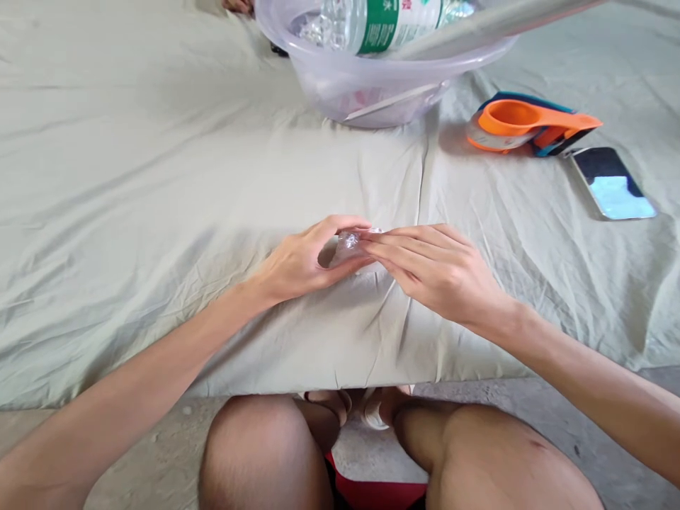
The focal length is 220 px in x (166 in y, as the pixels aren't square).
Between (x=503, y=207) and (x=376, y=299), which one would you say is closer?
(x=376, y=299)

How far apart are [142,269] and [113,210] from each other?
12.4 centimetres

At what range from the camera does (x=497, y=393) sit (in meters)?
0.720

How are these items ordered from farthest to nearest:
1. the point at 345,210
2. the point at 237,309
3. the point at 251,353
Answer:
1. the point at 345,210
2. the point at 251,353
3. the point at 237,309

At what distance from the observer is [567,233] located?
1.104 ft

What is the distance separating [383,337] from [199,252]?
26.9 cm

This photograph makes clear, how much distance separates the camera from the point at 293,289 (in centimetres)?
22.2

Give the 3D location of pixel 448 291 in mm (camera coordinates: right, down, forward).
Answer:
(84, 37, 179)

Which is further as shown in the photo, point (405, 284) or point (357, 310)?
point (357, 310)

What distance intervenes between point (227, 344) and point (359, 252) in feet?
0.671

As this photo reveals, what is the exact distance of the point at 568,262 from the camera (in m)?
0.321

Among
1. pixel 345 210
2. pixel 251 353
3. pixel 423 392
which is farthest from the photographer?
pixel 423 392

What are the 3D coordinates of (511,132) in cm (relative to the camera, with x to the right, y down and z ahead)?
(24.0, -22.9, 33.1)

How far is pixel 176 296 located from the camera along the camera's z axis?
260 millimetres

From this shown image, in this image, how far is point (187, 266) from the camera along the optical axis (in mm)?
274

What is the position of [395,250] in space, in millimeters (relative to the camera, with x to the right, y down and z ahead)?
(47, -5, 195)

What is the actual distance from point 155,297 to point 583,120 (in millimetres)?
641

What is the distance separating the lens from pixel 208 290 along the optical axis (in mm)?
265

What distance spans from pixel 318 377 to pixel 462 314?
0.576 feet

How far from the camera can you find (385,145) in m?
0.364

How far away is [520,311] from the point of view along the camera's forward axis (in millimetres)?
202

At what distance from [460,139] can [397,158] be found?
0.393 feet

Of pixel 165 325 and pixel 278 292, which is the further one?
pixel 165 325
